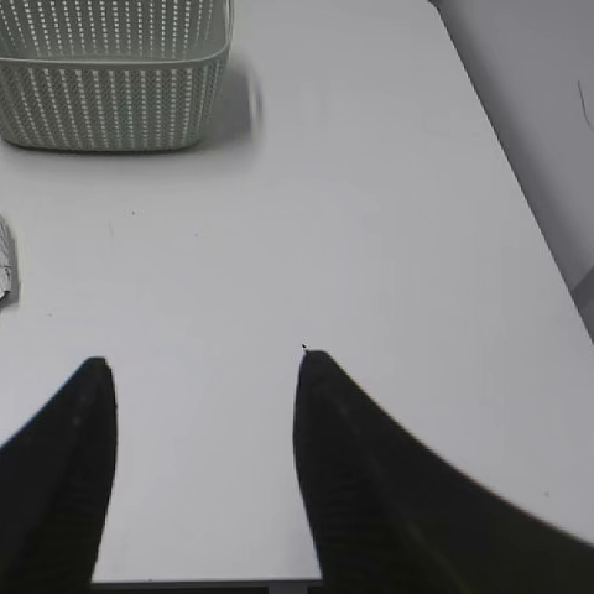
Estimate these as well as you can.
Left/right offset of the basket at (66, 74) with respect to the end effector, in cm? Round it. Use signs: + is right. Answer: -9
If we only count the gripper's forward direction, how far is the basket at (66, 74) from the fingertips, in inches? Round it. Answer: 13
